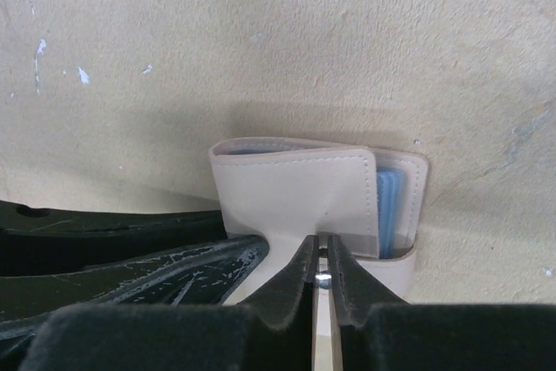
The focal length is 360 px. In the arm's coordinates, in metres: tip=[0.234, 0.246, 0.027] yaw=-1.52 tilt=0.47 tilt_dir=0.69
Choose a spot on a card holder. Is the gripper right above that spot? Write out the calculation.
Card holder: at (297, 184)
Spot straight below the gripper: (335, 217)
Offset right in the picture ~ -0.012 m
Offset up in the picture ~ 0.025 m
Picture right, in the arm's axes = (cos(yaw), sin(yaw)) = (cos(-1.52), sin(-1.52)) = (0.051, -0.999)
Picture up, in the arm's axes = (-sin(yaw), cos(yaw)) = (0.999, 0.051)
Move = offset right * picture right + offset up * picture up = -0.012 * (0.051, -0.999) + 0.025 * (0.999, 0.051) = (0.024, 0.013) m
Target = tip + move = (0.234, 0.246) + (0.024, 0.013) = (0.258, 0.259) m
Distance to move = sqrt(0.024**2 + 0.013**2) = 0.027 m
Lined up (within 0.02 m)? 0.027 >= 0.02, so no
